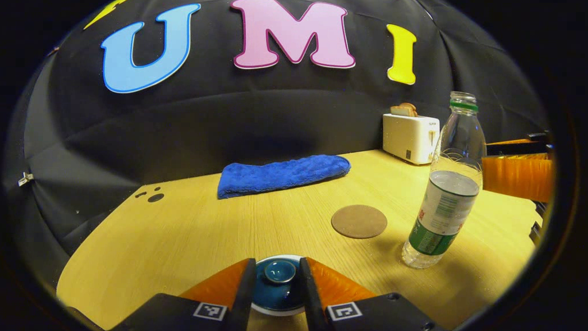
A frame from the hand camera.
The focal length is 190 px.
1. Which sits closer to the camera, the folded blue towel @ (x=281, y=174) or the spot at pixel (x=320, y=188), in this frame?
the spot at pixel (x=320, y=188)
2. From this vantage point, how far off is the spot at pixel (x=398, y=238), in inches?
8.8 inches
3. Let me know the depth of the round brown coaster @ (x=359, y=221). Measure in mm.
278 millimeters
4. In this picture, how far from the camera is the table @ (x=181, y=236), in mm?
263 millimeters
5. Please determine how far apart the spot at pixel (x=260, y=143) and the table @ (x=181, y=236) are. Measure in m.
0.373 meters
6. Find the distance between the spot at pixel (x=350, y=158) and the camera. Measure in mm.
610 millimeters
